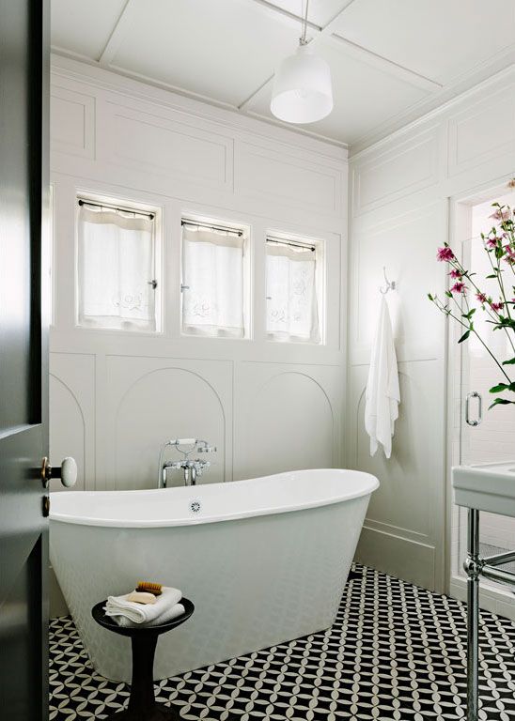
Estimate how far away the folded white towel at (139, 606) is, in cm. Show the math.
Opposite edges: (103, 609), (181, 599)
Actual span ≈ 27.7 cm
Span in pixels = sqrt((181 - 103)^2 + (609 - 599)^2) = 79 px
Focal length ≈ 560 px
Depth = focal length * actual span / span in pixels = 560 * 27.7 / 79 = 196.4 cm
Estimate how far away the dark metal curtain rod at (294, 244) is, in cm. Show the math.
Opposite edges: (266, 239), (316, 249)
Actual span ≈ 36.0 cm
Span in pixels = sqrt((316 - 266)^2 + (249 - 239)^2) = 51 px
Depth = focal length * actual span / span in pixels = 560 * 36.0 / 51 = 395.3 cm
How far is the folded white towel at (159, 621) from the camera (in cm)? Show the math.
Opposite edges: (114, 623), (185, 609)
Actual span ≈ 25.4 cm
Span in pixels = sqrt((185 - 114)^2 + (623 - 609)^2) = 72 px
Depth = focal length * actual span / span in pixels = 560 * 25.4 / 72 = 197.6 cm
